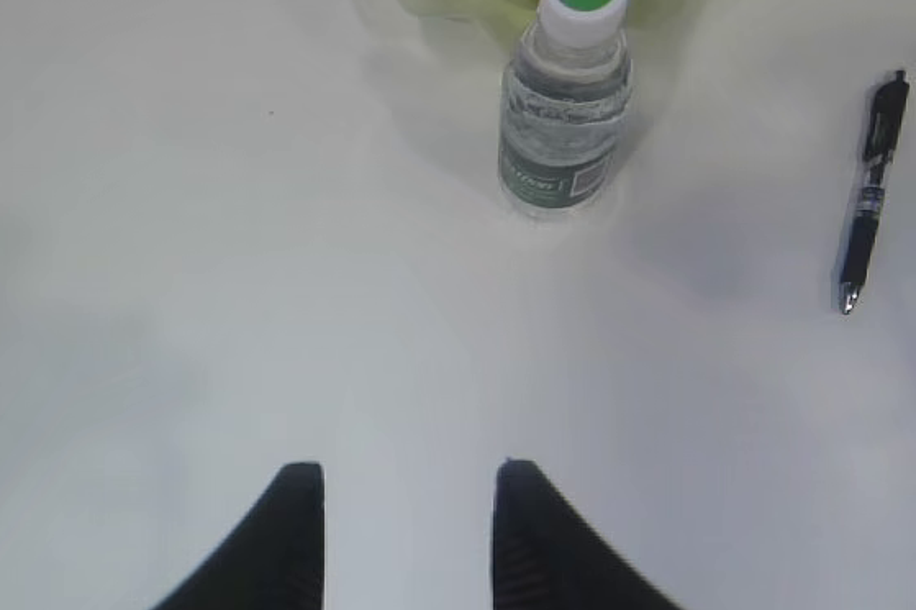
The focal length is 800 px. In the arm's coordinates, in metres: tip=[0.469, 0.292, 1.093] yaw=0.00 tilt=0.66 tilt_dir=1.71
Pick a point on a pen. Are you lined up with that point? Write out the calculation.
Pen: pixel (888, 104)
Spot straight below the gripper: (460, 538)
Offset right in the image ≈ 0.237 m
Offset up in the image ≈ 0.230 m
Image right, in the arm's axes = (cos(yaw), sin(yaw)) = (cos(0.00), sin(0.00)) = (1.000, 0.000)
Image up, in the arm's axes = (-sin(yaw), cos(yaw)) = (0.000, 1.000)
Move = offset right × image right + offset up × image up = 0.237 × (1.000, 0.000) + 0.230 × (0.000, 1.000) = (0.237, 0.230) m
New position = tip + move = (0.469, 0.292) + (0.237, 0.230) = (0.706, 0.522) m
Distance to move = √(0.237² + 0.230²) = 0.330 m
Lined up (within 0.02 m)? 0.330 ≥ 0.02, so no
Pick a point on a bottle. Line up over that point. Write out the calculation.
Bottle: pixel (567, 76)
Spot straight below the gripper: (460, 538)
Offset right in the image ≈ 0.050 m
Offset up in the image ≈ 0.180 m
Image right, in the arm's axes = (cos(yaw), sin(yaw)) = (cos(0.00), sin(0.00)) = (1.000, 0.000)
Image up, in the arm's axes = (-sin(yaw), cos(yaw)) = (0.000, 1.000)
Move = offset right × image right + offset up × image up = 0.050 × (1.000, 0.000) + 0.180 × (0.000, 1.000) = (0.050, 0.180) m
New position = tip + move = (0.469, 0.292) + (0.050, 0.180) = (0.519, 0.472) m
Distance to move = √(0.050² + 0.180²) = 0.187 m
Already lined up (within 0.02 m)? 0.187 ≥ 0.02, so no
